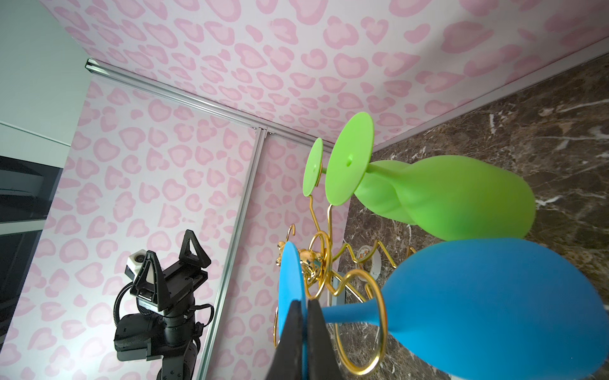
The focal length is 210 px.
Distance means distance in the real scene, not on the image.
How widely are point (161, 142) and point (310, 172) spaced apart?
0.669 meters

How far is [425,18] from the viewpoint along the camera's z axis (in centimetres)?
32.0

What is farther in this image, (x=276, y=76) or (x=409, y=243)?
(x=276, y=76)

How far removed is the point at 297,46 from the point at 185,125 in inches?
20.38

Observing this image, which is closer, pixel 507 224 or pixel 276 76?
pixel 507 224

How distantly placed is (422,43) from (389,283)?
0.391 metres

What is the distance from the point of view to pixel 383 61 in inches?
16.27

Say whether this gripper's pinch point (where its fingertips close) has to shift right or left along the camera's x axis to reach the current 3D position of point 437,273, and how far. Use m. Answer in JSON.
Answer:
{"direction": "right", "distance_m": 0.078}

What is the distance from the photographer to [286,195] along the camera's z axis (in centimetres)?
83.2

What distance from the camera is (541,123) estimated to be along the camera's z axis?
12.16 inches

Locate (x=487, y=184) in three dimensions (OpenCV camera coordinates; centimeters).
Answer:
(15.4, -0.5, 17.7)

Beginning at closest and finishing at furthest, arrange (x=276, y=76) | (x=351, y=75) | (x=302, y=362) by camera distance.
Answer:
(x=302, y=362), (x=351, y=75), (x=276, y=76)

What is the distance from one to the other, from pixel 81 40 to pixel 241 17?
0.538 meters

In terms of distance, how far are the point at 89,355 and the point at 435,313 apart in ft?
3.250

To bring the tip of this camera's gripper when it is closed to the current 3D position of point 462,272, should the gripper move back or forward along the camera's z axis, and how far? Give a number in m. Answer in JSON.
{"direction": "forward", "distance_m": 0.024}

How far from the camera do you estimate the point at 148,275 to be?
0.364 meters

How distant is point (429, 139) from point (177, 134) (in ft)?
2.558

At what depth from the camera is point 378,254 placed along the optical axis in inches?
22.93

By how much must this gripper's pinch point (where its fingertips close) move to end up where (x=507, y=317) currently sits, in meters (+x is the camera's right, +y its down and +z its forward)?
(0.102, 0.007, 0.010)

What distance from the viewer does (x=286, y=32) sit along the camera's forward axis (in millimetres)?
409

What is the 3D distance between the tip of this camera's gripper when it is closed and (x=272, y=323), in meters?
0.818

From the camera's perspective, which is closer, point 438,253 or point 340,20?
point 438,253

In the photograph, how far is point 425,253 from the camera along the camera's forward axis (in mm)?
138

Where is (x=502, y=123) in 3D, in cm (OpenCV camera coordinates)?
(33.9, -10.8, 36.1)

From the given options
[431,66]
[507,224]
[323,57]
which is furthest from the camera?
[323,57]

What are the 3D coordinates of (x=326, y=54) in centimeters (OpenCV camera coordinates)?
(4.9, -26.2, 43.4)

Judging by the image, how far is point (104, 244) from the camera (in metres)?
0.676
